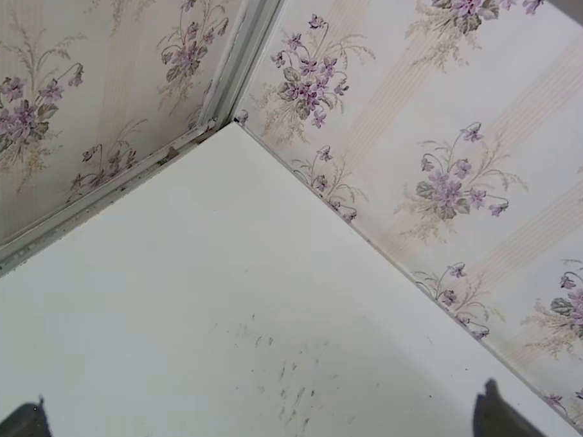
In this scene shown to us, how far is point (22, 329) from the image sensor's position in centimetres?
36.6

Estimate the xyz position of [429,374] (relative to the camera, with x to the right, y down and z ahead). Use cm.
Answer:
(16.0, 17.1, 54.4)

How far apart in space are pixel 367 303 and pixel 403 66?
274 millimetres

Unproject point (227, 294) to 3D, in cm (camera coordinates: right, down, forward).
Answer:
(-7.1, 7.5, 47.7)

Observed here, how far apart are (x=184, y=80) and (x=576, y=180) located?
46.4cm

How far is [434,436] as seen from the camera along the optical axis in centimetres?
50.0

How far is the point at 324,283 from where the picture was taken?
547 mm

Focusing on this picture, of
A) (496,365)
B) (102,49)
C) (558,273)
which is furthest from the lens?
(496,365)

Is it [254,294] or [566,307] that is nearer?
[254,294]

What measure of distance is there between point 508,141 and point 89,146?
1.542 feet

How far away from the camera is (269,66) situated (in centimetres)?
59.1

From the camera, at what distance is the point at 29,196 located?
0.43 m

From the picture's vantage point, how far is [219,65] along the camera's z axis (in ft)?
1.89

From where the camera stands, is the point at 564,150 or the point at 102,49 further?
the point at 564,150

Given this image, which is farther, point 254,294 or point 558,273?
point 558,273

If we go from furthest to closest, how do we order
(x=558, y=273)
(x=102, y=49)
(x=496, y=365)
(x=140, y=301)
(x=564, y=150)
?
(x=496, y=365)
(x=558, y=273)
(x=564, y=150)
(x=140, y=301)
(x=102, y=49)

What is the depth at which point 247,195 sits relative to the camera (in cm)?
56.7

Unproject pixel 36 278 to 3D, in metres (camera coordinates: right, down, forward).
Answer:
(-0.238, 0.051, 0.392)

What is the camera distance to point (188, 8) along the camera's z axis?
432 millimetres

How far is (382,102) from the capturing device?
54.7 cm

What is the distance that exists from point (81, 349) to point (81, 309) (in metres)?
0.04

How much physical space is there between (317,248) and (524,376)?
0.34 meters

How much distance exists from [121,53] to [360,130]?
0.32m
